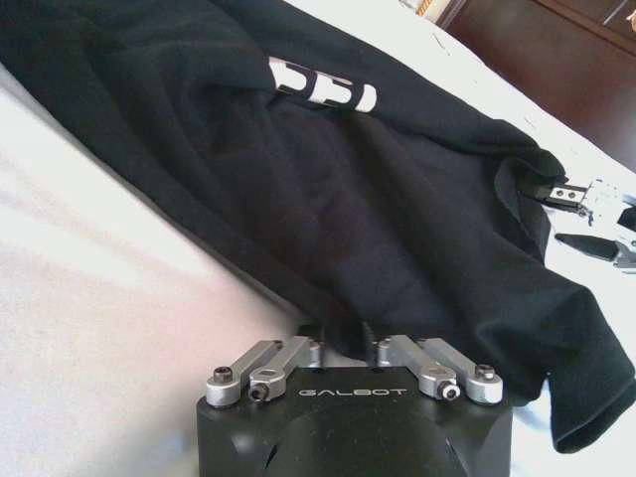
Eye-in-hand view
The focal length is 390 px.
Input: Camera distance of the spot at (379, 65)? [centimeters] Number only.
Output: 35.7
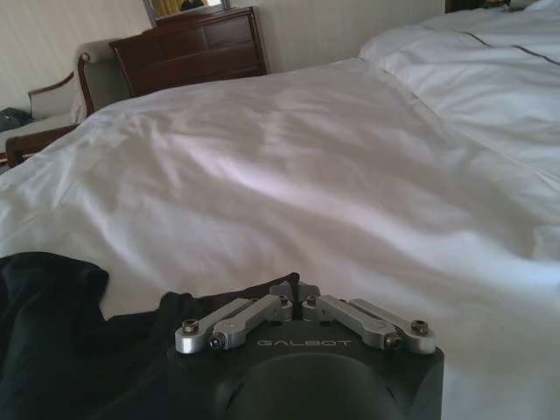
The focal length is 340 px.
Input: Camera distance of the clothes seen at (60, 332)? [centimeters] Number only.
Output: 29.1
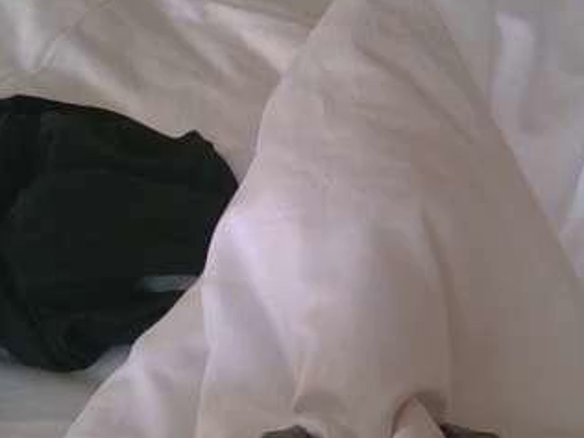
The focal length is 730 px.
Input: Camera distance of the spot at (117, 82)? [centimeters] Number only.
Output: 81.5
